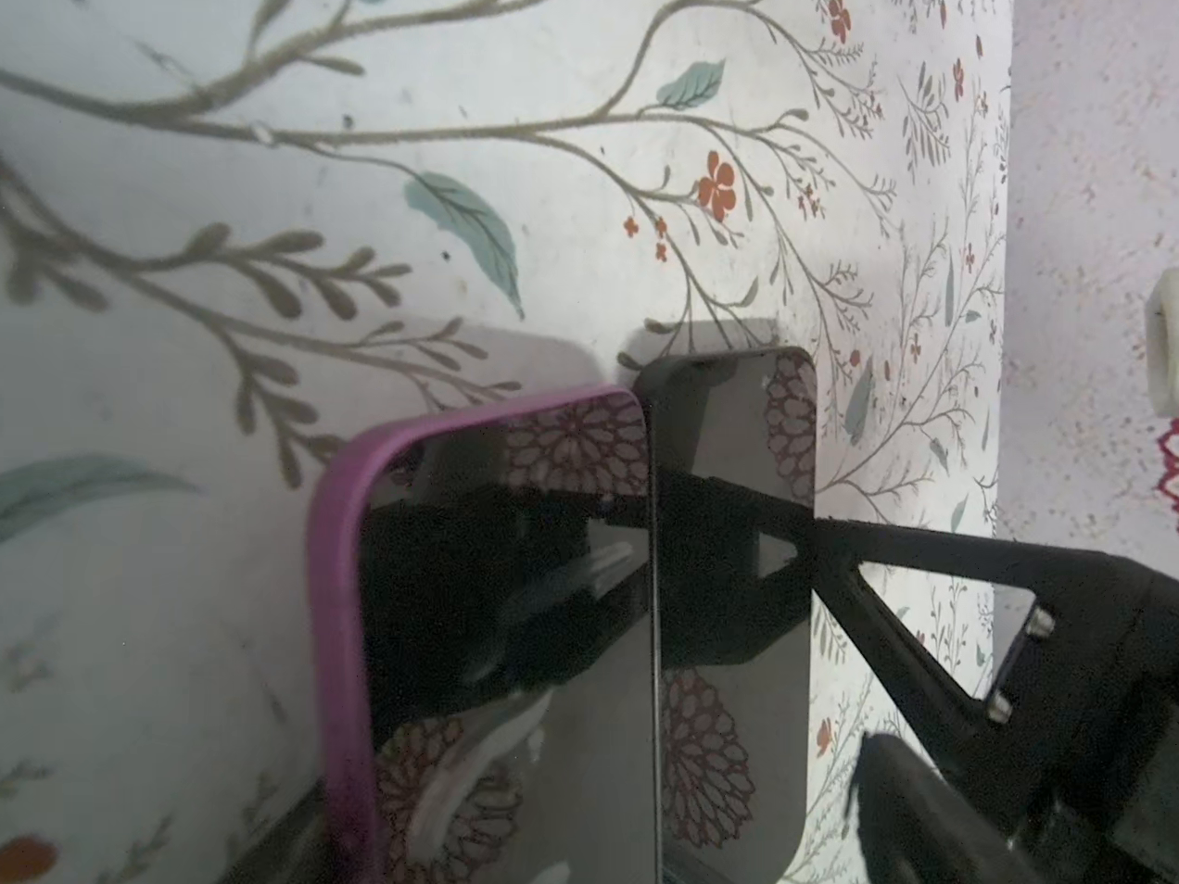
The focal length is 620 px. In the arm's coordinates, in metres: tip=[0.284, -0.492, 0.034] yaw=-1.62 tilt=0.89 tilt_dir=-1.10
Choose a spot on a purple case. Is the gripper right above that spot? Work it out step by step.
Purple case: pixel (489, 634)
Where the gripper would land: (544, 723)
Offset right in the image ≈ -0.012 m
Offset up in the image ≈ 0.019 m
Image right, in the arm's axes = (cos(yaw), sin(yaw)) = (cos(-1.62), sin(-1.62)) = (-0.049, -0.999)
Image up, in the arm's axes = (-sin(yaw), cos(yaw)) = (0.999, -0.049)
Move = offset right · image right + offset up · image up = -0.012 · (-0.049, -0.999) + 0.019 · (0.999, -0.049) = (0.020, 0.011) m
Target = tip + move = (0.284, -0.492) + (0.020, 0.011) = (0.304, -0.481) m
Length of the move = √(0.020² + 0.011²) = 0.023 m
Lined up (within 0.02 m)? 0.023 ≥ 0.02, so no
